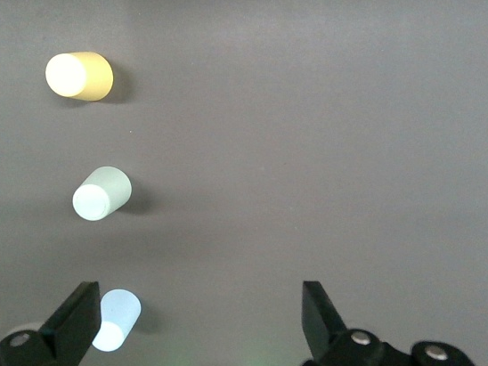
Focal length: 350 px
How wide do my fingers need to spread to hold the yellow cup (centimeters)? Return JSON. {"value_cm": 6.3}
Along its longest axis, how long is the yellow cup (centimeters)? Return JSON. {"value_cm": 10.1}
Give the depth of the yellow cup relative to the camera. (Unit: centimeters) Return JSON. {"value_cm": 46.4}
